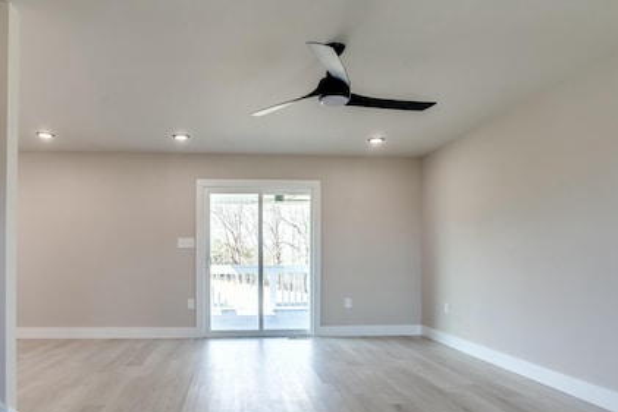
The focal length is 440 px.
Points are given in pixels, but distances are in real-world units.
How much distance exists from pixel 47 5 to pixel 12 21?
0.22 m

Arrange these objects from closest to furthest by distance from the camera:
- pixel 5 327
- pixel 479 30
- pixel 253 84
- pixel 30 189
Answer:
pixel 5 327 < pixel 479 30 < pixel 253 84 < pixel 30 189

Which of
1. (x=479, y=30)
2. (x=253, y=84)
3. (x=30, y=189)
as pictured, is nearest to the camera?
(x=479, y=30)

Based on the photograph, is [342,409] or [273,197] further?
[273,197]

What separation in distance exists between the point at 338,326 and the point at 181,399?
287 cm

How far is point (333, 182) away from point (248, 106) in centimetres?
221

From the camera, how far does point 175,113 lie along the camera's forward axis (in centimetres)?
407

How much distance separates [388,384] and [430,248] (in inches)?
98.1

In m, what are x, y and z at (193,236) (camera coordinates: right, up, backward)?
(-1.48, -0.41, -5.54)

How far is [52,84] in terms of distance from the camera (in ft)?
11.1

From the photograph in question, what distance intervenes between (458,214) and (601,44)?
240 cm

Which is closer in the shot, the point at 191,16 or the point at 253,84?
the point at 191,16

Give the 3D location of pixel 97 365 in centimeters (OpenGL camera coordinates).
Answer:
(-200, -152, -399)

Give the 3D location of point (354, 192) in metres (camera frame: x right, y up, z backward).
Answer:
(0.60, 0.16, -5.83)

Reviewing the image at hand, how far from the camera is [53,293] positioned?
533 cm

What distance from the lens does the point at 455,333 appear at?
486cm

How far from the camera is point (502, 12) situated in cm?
243

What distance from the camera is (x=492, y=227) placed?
4262 mm

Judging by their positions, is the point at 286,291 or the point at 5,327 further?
the point at 286,291

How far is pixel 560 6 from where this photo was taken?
2.38 metres

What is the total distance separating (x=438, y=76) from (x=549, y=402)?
246 centimetres

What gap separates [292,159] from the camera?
5787mm

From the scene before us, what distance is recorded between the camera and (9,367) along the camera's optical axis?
7.24ft
